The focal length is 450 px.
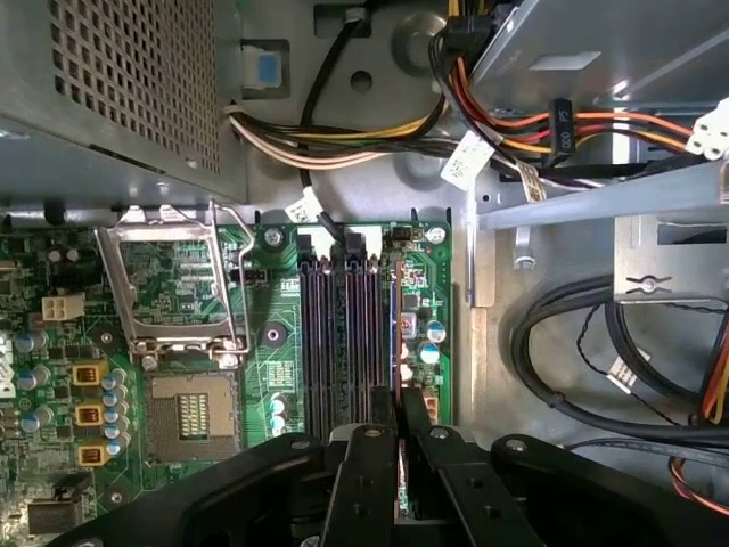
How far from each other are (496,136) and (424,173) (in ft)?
0.155

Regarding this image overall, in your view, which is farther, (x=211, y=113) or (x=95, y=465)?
(x=95, y=465)

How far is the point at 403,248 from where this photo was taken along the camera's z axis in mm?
201

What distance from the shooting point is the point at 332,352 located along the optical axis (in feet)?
0.650

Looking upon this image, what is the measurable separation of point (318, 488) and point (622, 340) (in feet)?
0.485

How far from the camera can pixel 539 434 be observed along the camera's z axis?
224 mm

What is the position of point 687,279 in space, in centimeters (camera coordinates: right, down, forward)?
(11.7, 0.0, 16.2)

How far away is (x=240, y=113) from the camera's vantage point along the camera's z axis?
7.14 inches

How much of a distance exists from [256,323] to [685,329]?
20.7 centimetres

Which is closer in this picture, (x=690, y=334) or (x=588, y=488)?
(x=588, y=488)

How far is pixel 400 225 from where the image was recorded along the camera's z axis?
0.658ft

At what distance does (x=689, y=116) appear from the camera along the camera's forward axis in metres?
0.187

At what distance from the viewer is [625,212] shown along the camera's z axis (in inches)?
3.75

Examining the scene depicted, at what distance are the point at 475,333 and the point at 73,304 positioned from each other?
18.2 centimetres

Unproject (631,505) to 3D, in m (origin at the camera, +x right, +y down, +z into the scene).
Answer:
(0.050, 0.042, 0.083)

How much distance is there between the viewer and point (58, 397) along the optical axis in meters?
0.201

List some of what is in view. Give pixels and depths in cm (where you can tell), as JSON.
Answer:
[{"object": "ram", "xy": [399, 332]}, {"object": "open processor socket", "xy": [187, 410], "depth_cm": 20.3}]

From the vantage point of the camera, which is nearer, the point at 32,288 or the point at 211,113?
the point at 211,113
